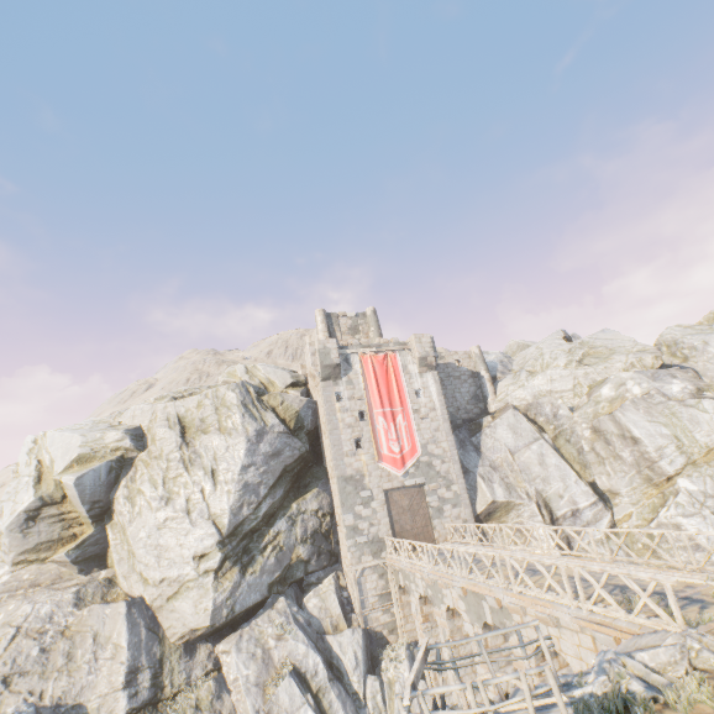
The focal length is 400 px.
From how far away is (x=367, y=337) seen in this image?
117 feet

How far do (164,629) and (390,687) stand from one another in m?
12.2

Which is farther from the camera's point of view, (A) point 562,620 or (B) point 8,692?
(B) point 8,692

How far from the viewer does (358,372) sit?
28.3m

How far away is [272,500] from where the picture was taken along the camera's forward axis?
78.3 feet

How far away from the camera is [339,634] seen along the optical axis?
69.7 feet

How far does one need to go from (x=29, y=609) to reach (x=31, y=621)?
789 mm

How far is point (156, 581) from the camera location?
2118 cm

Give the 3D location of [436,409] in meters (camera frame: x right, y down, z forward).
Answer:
(5.87, 3.99, 28.88)

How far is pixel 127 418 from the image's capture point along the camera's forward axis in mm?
28129

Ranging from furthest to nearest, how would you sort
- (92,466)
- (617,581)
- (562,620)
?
(92,466) → (617,581) → (562,620)

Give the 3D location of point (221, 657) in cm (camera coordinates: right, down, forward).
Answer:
(-696, 1557, 1989)

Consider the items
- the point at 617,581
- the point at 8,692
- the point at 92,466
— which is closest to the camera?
the point at 617,581

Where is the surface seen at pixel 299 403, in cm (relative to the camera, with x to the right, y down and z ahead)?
(-412, 346, 2837)

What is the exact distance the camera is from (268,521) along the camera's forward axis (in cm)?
2374

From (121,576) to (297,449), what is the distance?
39.3 ft

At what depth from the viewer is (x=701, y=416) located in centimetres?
2389

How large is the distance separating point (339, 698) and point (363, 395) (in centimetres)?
1656

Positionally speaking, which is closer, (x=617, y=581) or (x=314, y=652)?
(x=617, y=581)

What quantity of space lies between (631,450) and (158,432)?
31.2m

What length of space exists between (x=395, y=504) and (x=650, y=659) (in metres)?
19.0

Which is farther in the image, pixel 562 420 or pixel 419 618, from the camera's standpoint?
pixel 562 420

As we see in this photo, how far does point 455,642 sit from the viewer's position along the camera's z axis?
6134 millimetres
